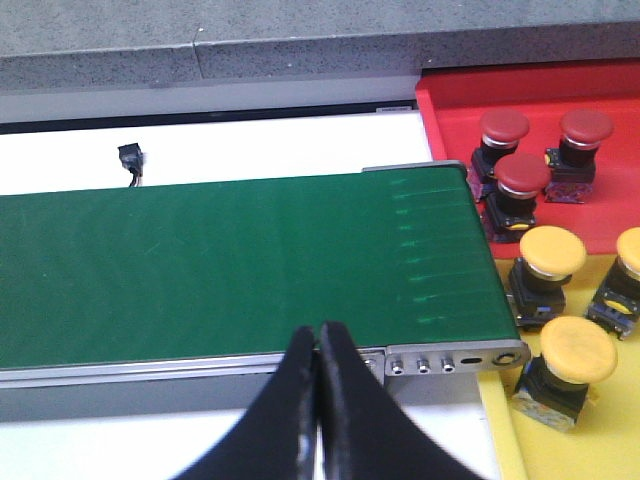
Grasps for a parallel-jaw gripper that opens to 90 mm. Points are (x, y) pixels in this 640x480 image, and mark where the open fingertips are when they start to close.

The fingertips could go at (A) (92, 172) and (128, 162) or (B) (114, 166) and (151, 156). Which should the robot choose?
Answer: B

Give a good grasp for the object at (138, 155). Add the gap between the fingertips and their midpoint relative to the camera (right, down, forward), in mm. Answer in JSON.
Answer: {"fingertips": [[112, 167], [154, 156]], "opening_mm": 42, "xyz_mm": [-189, -68, 508]}

